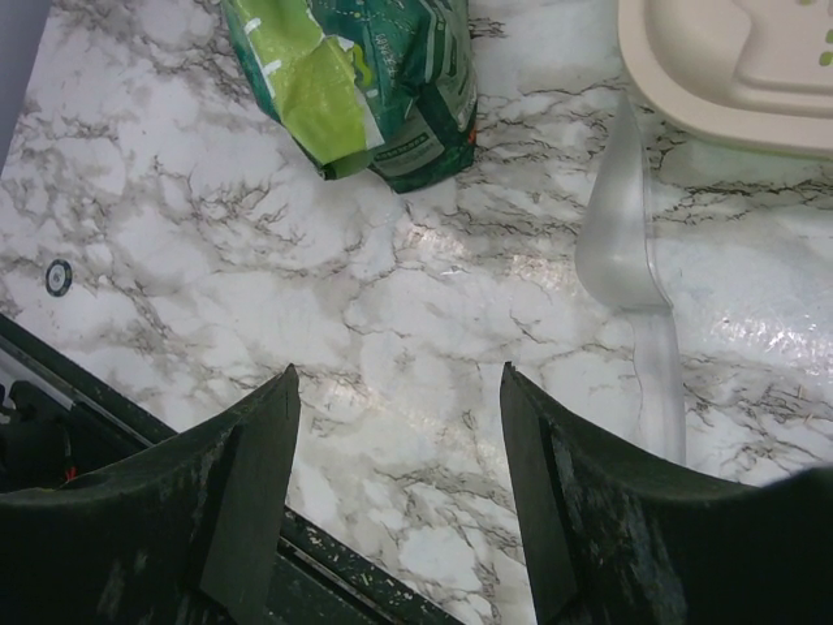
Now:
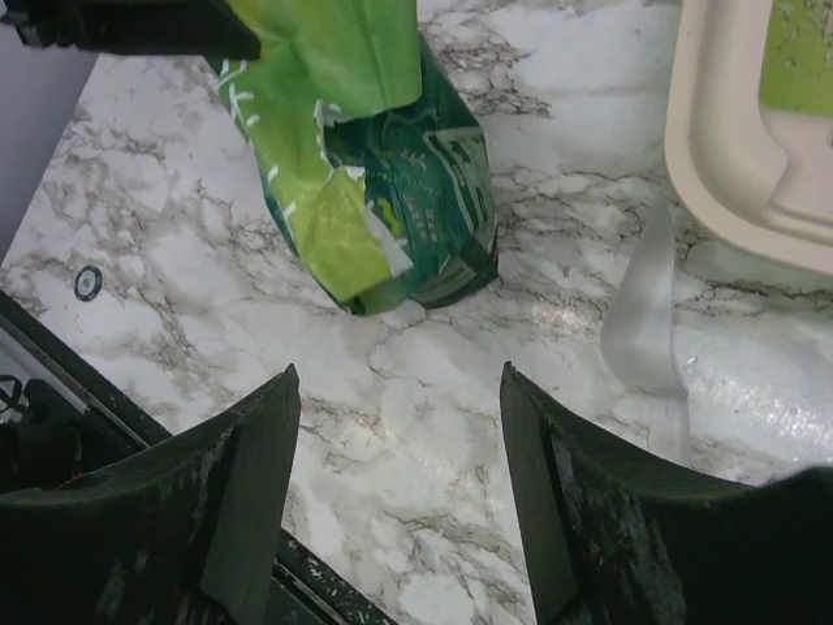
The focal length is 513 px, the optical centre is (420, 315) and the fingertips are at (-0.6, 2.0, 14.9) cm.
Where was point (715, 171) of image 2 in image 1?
[673, 50]
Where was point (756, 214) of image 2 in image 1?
[722, 91]
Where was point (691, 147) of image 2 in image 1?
[646, 25]
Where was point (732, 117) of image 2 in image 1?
out of view
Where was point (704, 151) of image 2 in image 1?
[660, 30]
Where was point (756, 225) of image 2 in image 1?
[724, 105]
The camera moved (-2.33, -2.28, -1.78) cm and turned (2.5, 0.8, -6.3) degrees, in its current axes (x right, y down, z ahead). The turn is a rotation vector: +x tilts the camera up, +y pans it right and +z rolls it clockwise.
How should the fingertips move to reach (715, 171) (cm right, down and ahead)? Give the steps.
Match in image 1: (673, 50)
Lens distortion: small
Corrected for the turn = (673, 50) rotated by (-2.5, -0.8, 6.3) degrees = (685, 107)
Disparity in y = 107 - 171 = -64 px
Pixels from centre = 107 - 315 = -208 px
Depth = (focal length * move down - pixels from centre * move ahead) / disparity = (513 * (-2.28) - (-208) * (-1.78)) / (-64) = (-1169.64 - 370.24) / (-64) = -1539.88 / (-64) = 24.1 cm
Right of the camera: about 14.1 cm
Down from the camera: about -6.9 cm
Offset = (right, down, depth) - fingertips = (14.1, -6.9, 24.1) - (-0.6, 2.0, 14.9) = (14.7, -8.9, 9.2) cm
Between the fingers? no
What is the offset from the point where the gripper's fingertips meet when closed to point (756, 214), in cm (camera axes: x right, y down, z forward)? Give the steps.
Match in image 1: (722, 91)
Lens distortion: small
Corrected for the turn = (722, 91) rotated by (-2.5, -0.8, 6.3) degrees = (729, 152)
Disparity in y = 152 - 214 = -62 px
Pixels from centre = 152 - 315 = -163 px
Depth = (focal length * move down - pixels from centre * move ahead) / disparity = (513 * (-2.28) - (-163) * (-1.78)) / (-62) = (-1169.64 - 290.14) / (-62) = -1459.78 / (-62) = 23.5 cm
Right of the camera: about 15.7 cm
Down from the camera: about -4.7 cm
Offset = (right, down, depth) - fingertips = (15.7, -4.7, 23.5) - (-0.6, 2.0, 14.9) = (16.3, -6.7, 8.6) cm
Between the fingers? no
